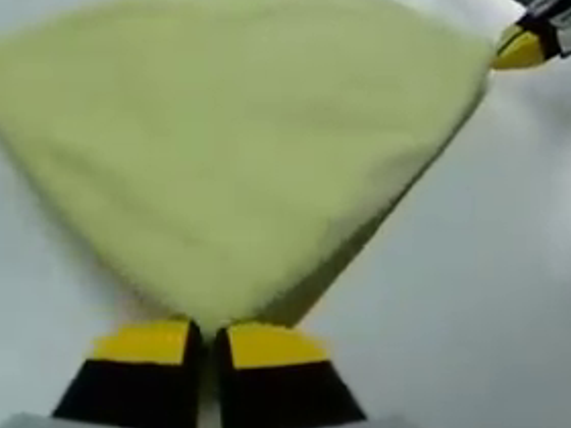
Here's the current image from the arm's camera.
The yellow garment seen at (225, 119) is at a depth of 0.202 meters.
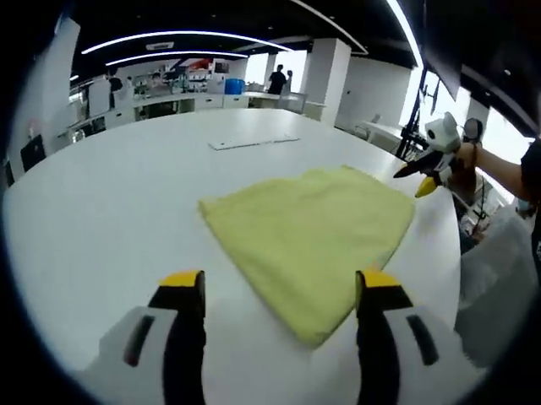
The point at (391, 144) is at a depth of 1.996 meters.
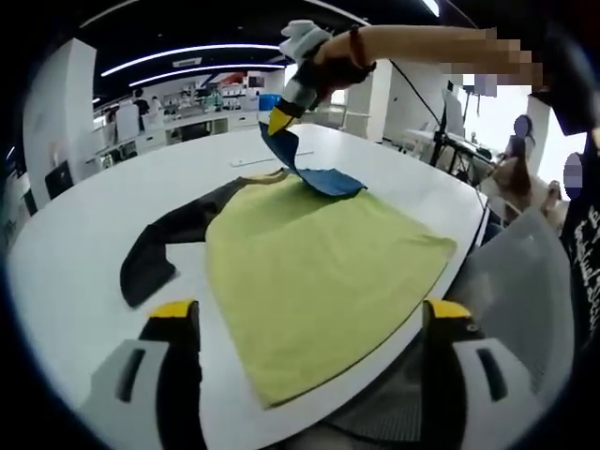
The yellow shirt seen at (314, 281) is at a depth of 0.235 meters.
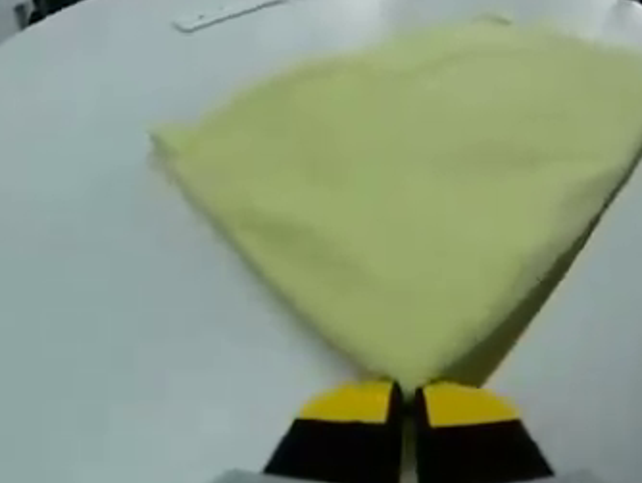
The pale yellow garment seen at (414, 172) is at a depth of 0.197 meters.
